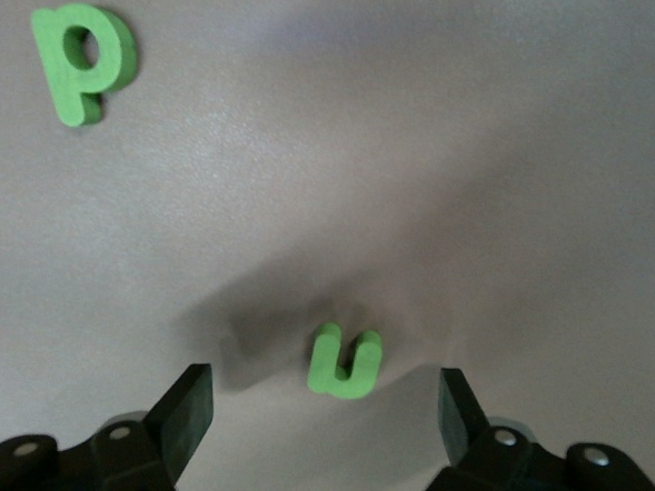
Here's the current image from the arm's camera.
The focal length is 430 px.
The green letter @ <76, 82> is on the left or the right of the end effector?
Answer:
left
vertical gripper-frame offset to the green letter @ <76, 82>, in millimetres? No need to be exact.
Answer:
up 108
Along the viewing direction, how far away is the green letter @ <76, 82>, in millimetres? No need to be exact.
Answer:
124
